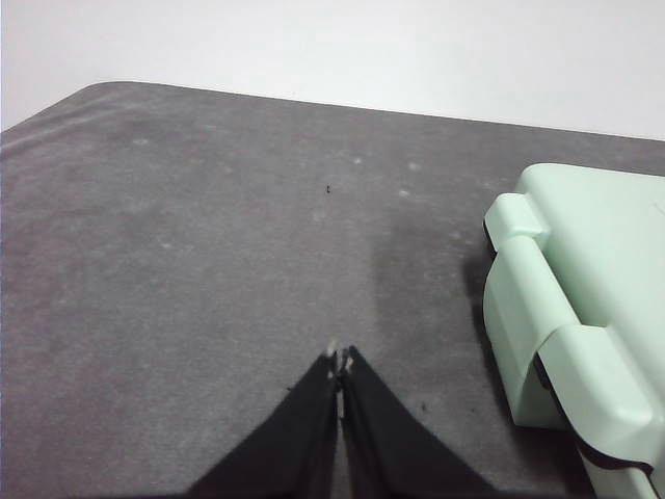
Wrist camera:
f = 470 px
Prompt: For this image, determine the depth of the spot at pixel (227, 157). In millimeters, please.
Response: 500 millimeters

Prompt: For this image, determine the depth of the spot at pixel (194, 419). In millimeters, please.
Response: 235 millimeters

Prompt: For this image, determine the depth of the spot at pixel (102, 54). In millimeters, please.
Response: 655 millimeters

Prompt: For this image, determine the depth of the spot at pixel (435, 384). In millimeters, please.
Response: 269 millimeters

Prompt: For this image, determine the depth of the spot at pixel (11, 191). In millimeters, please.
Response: 399 millimeters

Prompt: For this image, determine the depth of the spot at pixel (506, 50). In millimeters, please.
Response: 640 millimeters

